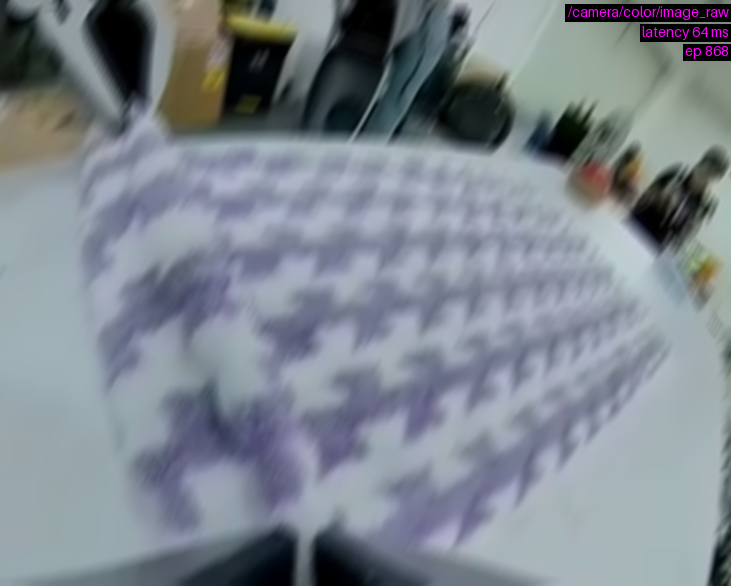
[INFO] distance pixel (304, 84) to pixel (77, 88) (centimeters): 289
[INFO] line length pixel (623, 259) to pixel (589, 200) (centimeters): 19
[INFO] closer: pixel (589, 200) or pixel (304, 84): pixel (589, 200)
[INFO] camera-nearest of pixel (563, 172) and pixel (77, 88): pixel (77, 88)
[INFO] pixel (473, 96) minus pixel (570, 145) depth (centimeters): -225
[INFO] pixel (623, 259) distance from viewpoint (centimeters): 60
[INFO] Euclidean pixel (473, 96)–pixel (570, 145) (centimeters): 308
